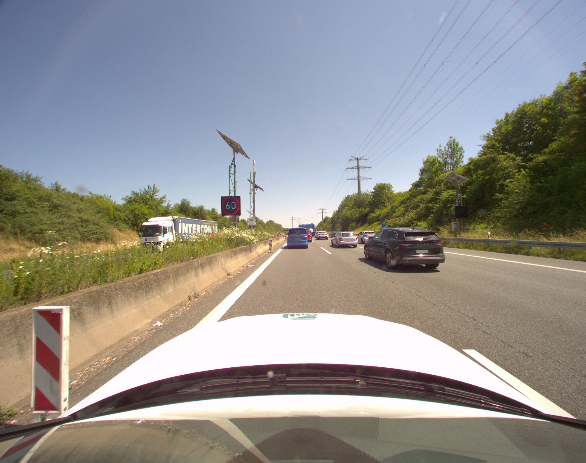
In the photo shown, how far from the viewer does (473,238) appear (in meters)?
16.2

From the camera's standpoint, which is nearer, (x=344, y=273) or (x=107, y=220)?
(x=344, y=273)

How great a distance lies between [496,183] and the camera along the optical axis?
20.6 metres

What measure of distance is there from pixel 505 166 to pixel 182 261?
28.3 metres

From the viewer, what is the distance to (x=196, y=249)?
6.58 m

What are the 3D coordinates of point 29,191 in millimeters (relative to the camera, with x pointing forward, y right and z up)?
(23738, -28968, 4107)

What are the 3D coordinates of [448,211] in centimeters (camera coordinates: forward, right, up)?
(2495, 1726, 211)

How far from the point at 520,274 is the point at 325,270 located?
20.5ft

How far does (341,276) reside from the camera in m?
7.30

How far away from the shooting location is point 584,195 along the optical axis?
530 inches

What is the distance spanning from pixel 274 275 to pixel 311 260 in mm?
4144

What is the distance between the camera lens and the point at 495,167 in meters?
20.8

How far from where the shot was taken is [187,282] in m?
5.16

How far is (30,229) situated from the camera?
21.4m

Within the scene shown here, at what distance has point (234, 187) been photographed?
1333 centimetres

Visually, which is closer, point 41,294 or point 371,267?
point 41,294

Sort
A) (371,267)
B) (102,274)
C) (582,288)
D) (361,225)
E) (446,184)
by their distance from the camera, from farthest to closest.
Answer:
(361,225), (446,184), (371,267), (582,288), (102,274)

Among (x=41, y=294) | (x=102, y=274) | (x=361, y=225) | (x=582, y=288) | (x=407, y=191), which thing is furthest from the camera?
(x=361, y=225)

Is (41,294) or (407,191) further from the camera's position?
(407,191)

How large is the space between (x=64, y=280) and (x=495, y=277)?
989cm

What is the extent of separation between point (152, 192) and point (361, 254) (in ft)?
158

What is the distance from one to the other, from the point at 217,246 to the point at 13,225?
26637mm

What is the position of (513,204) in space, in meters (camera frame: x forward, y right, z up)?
(16.36, 16.16, 1.86)
